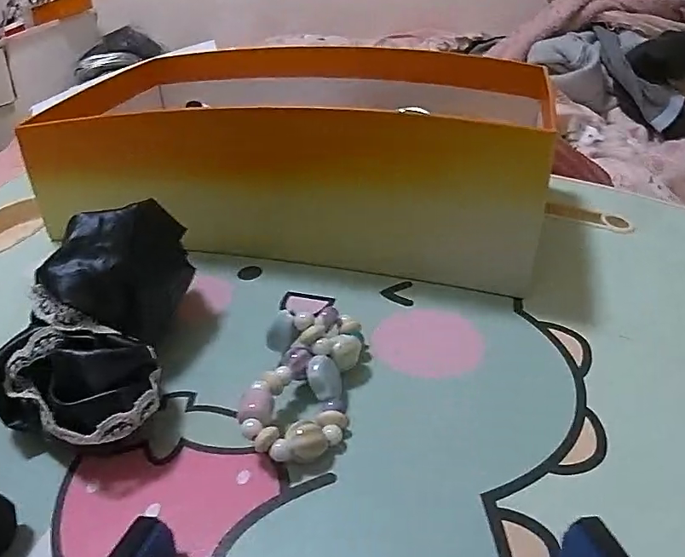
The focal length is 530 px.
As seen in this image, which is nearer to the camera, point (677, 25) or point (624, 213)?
point (624, 213)

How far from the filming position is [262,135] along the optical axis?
0.599 feet

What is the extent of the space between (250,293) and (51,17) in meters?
1.57

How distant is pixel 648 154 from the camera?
541 mm

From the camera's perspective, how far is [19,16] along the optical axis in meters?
1.26

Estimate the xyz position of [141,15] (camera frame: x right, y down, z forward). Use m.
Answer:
(-0.609, -0.836, 1.391)

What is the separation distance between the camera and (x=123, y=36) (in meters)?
1.36

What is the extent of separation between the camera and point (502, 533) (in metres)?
0.11

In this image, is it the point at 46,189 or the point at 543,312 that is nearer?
the point at 543,312

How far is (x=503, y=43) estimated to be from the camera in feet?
2.92

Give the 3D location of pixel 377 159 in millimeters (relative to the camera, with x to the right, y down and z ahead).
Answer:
(11, -40, 175)

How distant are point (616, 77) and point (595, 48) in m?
0.07

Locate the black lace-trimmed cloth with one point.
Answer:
(95,333)

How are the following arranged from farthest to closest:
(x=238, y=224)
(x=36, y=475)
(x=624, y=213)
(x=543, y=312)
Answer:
(x=624, y=213) > (x=238, y=224) > (x=543, y=312) > (x=36, y=475)

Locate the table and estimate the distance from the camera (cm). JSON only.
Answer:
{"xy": [666, 341], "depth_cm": 17.0}

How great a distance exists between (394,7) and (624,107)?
27.77 inches

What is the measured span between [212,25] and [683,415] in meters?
1.56

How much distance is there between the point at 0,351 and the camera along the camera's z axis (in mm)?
136

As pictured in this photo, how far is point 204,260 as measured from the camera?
22.2cm
